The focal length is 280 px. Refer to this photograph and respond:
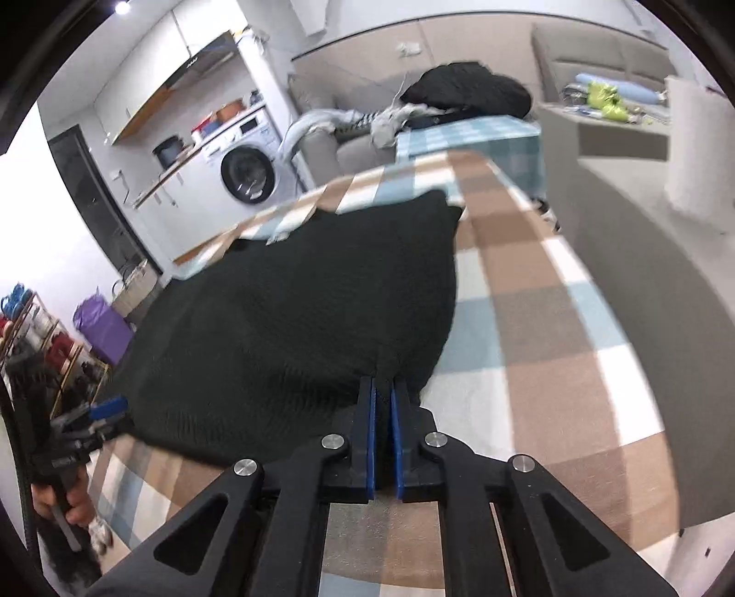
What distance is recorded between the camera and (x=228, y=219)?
2.222 m

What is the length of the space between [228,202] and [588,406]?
2658 millimetres

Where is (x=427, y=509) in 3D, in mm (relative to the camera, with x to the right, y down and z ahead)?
(26, 103, 121)

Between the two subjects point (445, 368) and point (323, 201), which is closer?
point (445, 368)

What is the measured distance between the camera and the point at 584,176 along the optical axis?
0.724ft

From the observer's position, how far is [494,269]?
22.5 centimetres

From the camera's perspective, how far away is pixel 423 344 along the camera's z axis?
175 millimetres

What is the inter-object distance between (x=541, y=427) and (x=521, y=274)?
13.0cm

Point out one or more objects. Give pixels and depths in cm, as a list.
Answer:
- table [528, 344]: 16.6 cm

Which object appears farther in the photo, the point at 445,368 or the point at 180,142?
the point at 180,142

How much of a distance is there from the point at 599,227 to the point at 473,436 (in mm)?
261

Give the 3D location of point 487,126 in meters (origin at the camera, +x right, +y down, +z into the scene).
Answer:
(0.509, -0.883, 1.000)

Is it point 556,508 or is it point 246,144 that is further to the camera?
point 246,144

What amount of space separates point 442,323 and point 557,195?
82.9 cm

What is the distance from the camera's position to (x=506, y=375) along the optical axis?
15.8 cm

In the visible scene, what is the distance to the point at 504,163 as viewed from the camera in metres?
0.885

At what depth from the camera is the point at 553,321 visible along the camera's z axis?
0.169 metres

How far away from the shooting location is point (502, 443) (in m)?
0.132
